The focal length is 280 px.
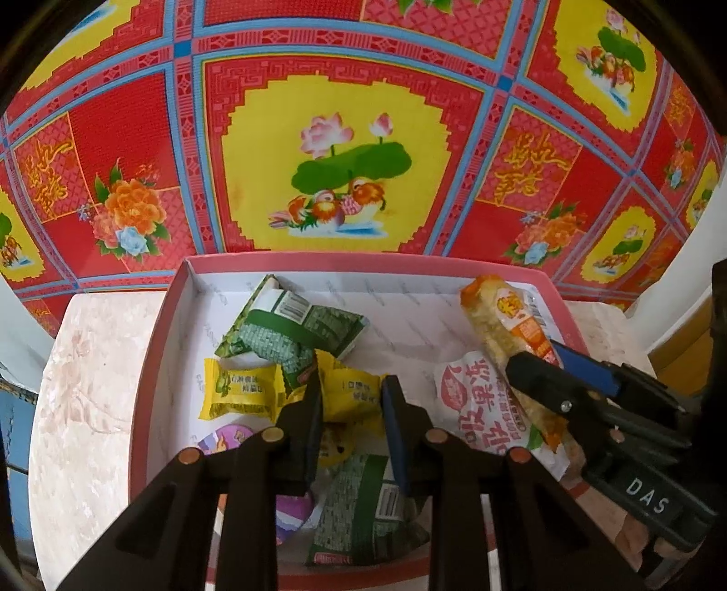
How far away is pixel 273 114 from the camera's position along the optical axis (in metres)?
0.10

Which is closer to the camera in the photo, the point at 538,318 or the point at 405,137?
the point at 405,137

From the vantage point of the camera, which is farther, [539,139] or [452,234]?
[452,234]

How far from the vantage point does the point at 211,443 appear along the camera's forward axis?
10.6 cm

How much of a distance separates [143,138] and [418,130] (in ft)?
0.45

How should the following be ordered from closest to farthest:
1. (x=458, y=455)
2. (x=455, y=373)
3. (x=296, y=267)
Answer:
(x=458, y=455)
(x=455, y=373)
(x=296, y=267)

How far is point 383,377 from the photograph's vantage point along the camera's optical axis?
0.12 meters

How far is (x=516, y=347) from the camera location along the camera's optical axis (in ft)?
0.39

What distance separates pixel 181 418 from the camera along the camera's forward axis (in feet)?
0.40

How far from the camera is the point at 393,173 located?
13.2 cm

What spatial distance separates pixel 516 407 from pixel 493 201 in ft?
0.40

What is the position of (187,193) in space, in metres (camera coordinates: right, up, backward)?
(-0.089, 0.063, -0.122)

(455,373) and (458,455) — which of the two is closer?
(458,455)

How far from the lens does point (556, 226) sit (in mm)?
166

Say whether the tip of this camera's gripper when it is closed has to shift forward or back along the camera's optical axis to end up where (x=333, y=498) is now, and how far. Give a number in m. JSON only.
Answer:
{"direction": "back", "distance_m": 0.031}

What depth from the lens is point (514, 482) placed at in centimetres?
5.4

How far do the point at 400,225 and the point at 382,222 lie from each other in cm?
1.1

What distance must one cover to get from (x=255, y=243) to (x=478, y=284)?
131 mm

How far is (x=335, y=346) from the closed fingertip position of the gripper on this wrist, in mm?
21

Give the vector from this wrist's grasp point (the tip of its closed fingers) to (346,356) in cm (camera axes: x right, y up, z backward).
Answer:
(-0.3, 0.7, -3.2)

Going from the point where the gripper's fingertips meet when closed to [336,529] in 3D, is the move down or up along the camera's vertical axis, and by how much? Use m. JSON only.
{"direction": "down", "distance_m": 0.054}

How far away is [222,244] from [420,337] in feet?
0.46

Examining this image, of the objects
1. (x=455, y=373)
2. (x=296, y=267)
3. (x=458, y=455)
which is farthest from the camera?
(x=296, y=267)

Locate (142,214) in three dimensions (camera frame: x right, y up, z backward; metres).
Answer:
(-0.123, 0.056, -0.122)

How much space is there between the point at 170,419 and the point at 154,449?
2.2 centimetres

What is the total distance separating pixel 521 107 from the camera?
9.6 cm

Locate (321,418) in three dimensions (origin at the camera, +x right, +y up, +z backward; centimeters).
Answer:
(-1.2, -4.2, -10.2)
